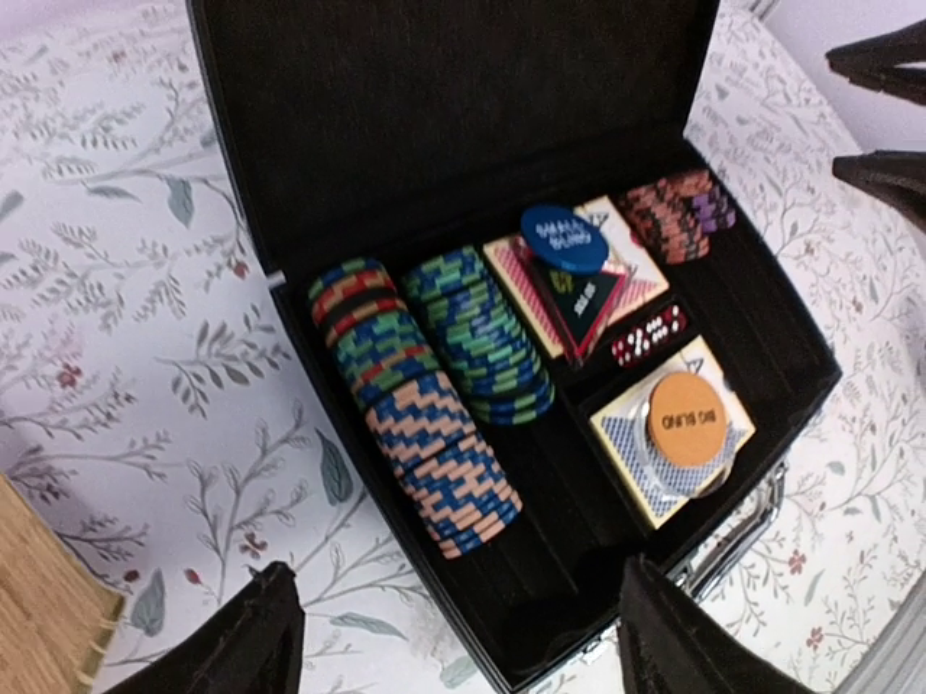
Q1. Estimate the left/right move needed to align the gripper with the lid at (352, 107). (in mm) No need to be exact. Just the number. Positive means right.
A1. -43

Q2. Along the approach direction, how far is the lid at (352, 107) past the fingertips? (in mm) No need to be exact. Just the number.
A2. 140

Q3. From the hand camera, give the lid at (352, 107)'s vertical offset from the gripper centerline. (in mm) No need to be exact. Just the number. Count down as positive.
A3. -94

